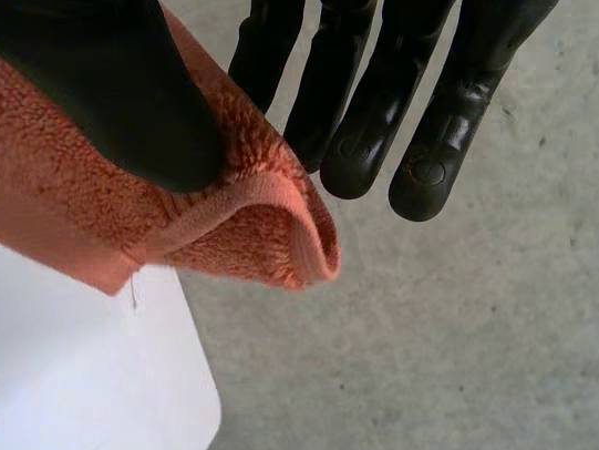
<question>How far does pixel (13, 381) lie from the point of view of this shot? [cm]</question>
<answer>39.2cm</answer>
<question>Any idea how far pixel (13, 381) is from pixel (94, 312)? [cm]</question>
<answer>13.3cm</answer>
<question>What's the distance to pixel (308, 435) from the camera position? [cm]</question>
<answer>73.1cm</answer>
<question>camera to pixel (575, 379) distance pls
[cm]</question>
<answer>64.2cm</answer>
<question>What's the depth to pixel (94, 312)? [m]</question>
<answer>0.518m</answer>
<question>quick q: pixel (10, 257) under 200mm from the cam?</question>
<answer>nope</answer>
